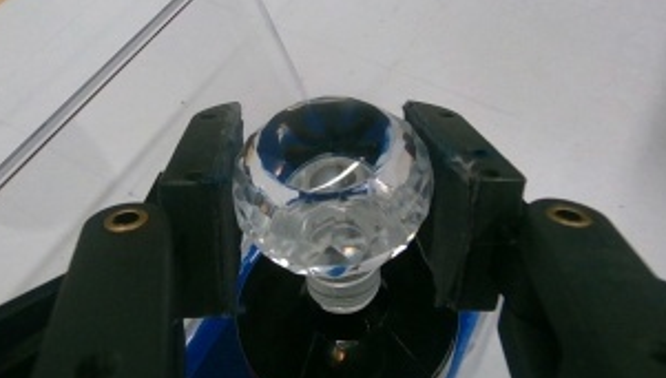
Can you measure the point at (x=651, y=290) to the point at (x=209, y=36) in centimeters? Return JSON.
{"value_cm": 23.7}

Seen from the camera, which is farther off, the point at (x=264, y=361) or the point at (x=459, y=63)? Return JSON.
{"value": "point at (x=459, y=63)"}

Not the pixel distance, the real one: how far is the point at (x=264, y=361) from the point at (x=321, y=166) in centimeters? Return JSON.
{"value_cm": 4.9}

